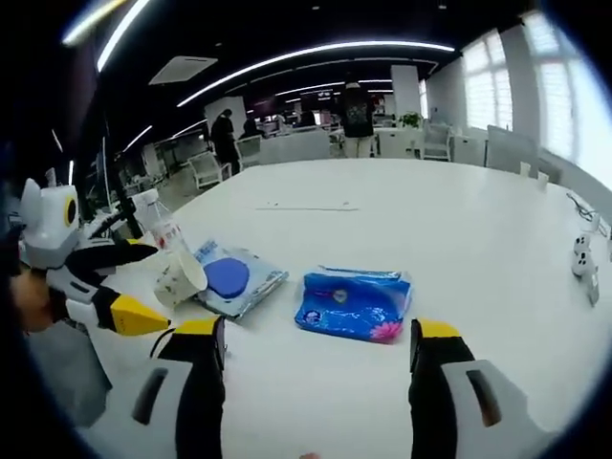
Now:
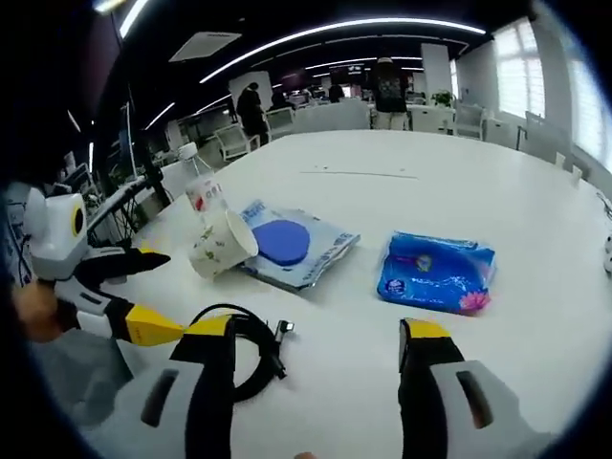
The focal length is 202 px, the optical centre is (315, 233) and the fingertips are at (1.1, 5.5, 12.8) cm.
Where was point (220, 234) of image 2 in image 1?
[175, 272]
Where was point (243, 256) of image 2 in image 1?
[194, 290]
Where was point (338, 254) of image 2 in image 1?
[267, 289]
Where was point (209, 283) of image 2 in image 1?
[170, 311]
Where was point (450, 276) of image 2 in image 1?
[366, 307]
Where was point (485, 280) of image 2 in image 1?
[401, 310]
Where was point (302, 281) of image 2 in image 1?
[237, 311]
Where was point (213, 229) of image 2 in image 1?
[170, 267]
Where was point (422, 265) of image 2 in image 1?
[338, 298]
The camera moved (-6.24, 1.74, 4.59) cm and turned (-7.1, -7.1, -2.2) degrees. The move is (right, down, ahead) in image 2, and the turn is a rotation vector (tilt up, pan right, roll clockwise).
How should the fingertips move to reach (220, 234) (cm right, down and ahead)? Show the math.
Same point in image 1: (175, 272)
Lens distortion: too large to triangulate
Estimated depth ≈ 22.6 cm
Right of the camera ≈ -11.5 cm
Down from the camera ≈ 0.2 cm
From the fingertips = (right, down, depth) - fingertips = (-11.5, 0.2, 22.6) - (1.1, 5.5, 12.8) = (-12.6, -5.3, 9.8) cm
Between the fingers? no
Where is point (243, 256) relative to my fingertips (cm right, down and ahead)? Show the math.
Same point in image 1: (194, 290)
Lens distortion: too large to triangulate
Estimated depth ≈ 23.7 cm
Right of the camera ≈ -8.9 cm
Down from the camera ≈ 2.9 cm
From the fingertips = (right, down, depth) - fingertips = (-8.9, 2.9, 23.7) - (1.1, 5.5, 12.8) = (-10.0, -2.6, 10.9) cm
Between the fingers? no
